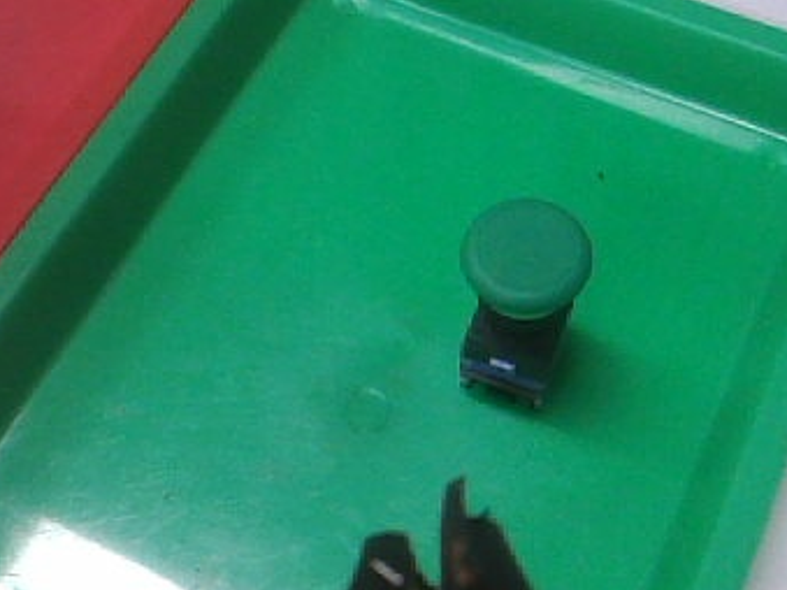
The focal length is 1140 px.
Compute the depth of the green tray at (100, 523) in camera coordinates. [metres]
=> 0.372
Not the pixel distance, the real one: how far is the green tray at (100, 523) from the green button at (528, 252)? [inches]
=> 6.5
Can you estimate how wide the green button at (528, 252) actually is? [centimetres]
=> 3.7
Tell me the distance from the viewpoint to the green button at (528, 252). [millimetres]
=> 332
